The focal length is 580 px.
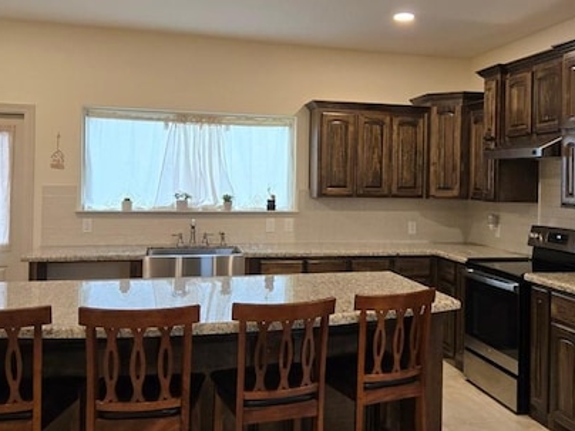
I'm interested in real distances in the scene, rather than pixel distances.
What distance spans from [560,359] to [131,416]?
8.16 ft

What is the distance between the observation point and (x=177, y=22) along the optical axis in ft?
15.8

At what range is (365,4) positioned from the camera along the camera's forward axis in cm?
413

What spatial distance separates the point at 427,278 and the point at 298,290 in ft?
7.80

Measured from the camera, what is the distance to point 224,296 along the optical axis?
2.94 m

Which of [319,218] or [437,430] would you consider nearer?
[437,430]

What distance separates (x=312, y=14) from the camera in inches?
175

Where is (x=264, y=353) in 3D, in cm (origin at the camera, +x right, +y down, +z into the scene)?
(-9, 54, 234)

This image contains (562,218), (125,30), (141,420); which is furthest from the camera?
(125,30)

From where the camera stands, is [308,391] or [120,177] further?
[120,177]

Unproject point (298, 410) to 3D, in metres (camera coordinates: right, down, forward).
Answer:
(0.05, 0.80, 2.46)

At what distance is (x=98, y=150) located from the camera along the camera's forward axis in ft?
17.3

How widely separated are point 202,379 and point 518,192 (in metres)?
3.24

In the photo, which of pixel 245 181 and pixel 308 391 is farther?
pixel 245 181

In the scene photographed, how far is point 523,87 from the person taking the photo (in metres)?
4.18

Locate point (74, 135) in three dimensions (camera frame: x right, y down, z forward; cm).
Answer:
(-180, -69, 515)

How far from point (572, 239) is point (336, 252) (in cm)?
189

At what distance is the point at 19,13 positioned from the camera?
4757mm

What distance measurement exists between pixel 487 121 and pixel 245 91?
221 centimetres

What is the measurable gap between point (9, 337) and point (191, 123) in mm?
3401

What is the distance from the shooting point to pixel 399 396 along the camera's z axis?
2.62 m

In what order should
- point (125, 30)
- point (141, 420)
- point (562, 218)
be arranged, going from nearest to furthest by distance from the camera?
1. point (141, 420)
2. point (562, 218)
3. point (125, 30)

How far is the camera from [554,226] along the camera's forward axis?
14.4 ft
